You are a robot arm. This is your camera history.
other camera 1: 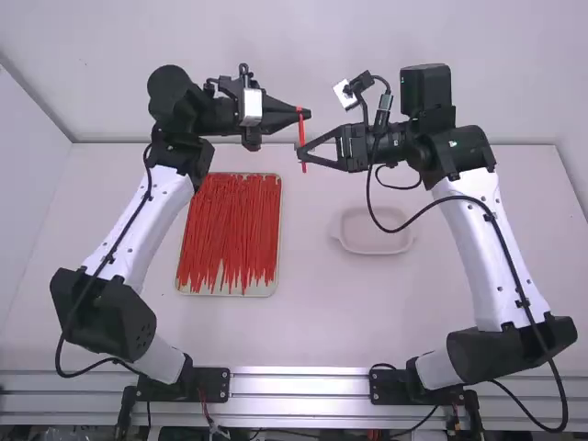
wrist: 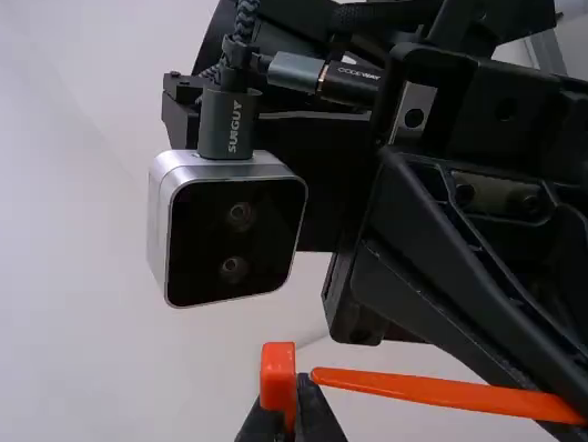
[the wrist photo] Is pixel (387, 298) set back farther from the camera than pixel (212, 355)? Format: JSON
{"result": false}
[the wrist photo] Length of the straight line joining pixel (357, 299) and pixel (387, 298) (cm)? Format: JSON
{"result_cm": 1.5}
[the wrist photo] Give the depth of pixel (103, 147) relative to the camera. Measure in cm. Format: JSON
{"result_cm": 87.1}
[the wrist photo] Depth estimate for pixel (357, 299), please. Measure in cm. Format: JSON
{"result_cm": 13.4}
